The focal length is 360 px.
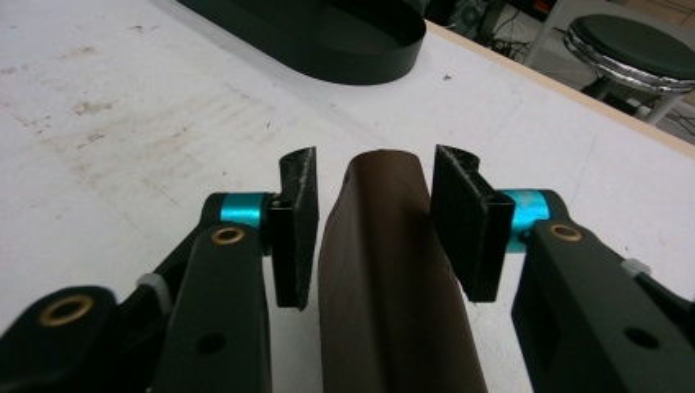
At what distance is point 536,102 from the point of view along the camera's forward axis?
13.24 inches

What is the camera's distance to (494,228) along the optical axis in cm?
8.1

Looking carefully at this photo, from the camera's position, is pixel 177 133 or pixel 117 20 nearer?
pixel 177 133

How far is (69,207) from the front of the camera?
184 mm

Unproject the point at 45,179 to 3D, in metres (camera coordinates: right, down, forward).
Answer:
(-0.165, -0.009, 0.193)

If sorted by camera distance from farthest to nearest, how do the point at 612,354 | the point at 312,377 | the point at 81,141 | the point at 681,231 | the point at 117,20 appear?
the point at 117,20
the point at 681,231
the point at 81,141
the point at 312,377
the point at 612,354

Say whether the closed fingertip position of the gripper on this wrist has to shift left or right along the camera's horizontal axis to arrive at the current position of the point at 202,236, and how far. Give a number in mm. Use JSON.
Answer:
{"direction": "left", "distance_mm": 39}

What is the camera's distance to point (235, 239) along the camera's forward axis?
0.073m

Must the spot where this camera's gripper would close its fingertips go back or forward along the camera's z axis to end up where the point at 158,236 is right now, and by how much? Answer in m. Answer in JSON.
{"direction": "forward", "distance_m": 0.070}

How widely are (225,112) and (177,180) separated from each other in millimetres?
70

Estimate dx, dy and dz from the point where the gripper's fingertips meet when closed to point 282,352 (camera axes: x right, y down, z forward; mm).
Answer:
(-37, 62, 43)

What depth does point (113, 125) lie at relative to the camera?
0.228 meters

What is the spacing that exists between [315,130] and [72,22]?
0.234 metres

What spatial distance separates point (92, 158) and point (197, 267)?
191 mm

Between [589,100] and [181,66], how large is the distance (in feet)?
1.263

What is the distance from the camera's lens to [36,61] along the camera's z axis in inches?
10.09

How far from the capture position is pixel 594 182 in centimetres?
27.0

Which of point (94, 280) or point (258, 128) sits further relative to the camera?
point (258, 128)

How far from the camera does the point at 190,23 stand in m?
0.328

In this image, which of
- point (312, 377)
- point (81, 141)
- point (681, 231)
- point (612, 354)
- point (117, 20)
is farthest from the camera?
point (117, 20)

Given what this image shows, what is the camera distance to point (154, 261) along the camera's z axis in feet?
0.568

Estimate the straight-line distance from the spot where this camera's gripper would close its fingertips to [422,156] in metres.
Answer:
0.155

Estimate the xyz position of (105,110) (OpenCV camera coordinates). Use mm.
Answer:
(-161, -57, 235)

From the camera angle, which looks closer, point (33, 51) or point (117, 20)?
point (33, 51)

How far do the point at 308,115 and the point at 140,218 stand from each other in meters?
0.134

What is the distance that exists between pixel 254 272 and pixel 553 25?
181.7cm

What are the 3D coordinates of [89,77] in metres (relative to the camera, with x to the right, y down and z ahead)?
(-0.185, -0.085, 0.254)
